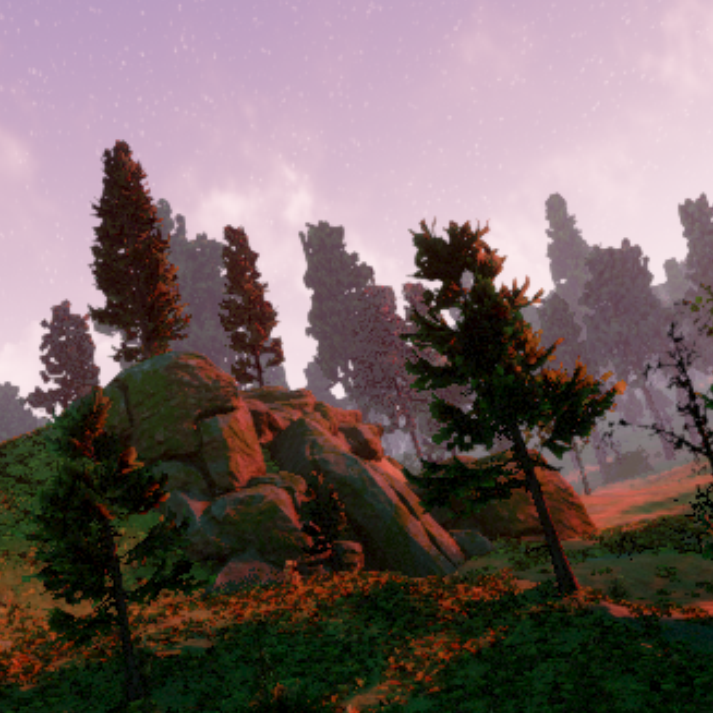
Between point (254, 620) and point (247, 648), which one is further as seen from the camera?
point (254, 620)

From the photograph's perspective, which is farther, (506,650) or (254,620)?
(254,620)

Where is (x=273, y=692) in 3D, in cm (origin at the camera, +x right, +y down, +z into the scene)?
(-81, 347, 735)

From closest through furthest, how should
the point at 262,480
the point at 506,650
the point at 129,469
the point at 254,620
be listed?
the point at 129,469, the point at 506,650, the point at 254,620, the point at 262,480

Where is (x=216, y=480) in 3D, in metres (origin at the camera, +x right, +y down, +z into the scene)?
(-5.51, 5.07, 29.13)

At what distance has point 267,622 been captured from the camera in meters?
18.5

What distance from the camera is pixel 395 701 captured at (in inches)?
551

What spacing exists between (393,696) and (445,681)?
4.07ft

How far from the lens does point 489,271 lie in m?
20.4

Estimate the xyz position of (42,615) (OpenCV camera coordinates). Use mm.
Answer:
(-9954, 8367, 23596)

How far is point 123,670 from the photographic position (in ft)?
52.3

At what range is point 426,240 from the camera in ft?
70.1

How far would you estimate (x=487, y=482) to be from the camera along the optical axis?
60.9 feet

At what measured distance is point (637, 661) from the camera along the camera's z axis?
14522mm

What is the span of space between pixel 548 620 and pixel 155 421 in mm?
18874

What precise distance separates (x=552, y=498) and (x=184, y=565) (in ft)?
84.5

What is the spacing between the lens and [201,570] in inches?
1037

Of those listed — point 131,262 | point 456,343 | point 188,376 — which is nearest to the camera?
point 456,343

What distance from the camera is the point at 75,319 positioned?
267ft

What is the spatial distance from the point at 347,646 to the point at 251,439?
15.9 meters

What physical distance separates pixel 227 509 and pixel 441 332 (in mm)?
12045

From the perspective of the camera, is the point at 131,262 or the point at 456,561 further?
the point at 131,262

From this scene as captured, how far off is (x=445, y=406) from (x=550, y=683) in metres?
8.99
